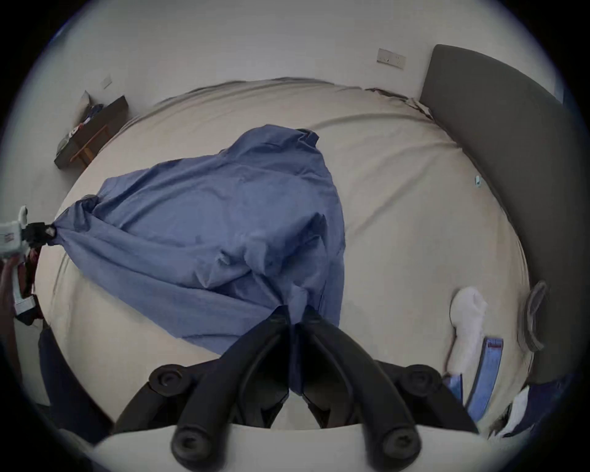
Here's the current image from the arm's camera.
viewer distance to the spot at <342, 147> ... 34.8 cm
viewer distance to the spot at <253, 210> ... 23.0 cm
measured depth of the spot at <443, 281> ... 20.4 cm
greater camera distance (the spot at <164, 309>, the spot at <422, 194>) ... the spot at <422, 194>
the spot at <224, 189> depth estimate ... 25.6 cm
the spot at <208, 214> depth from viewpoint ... 23.5 cm
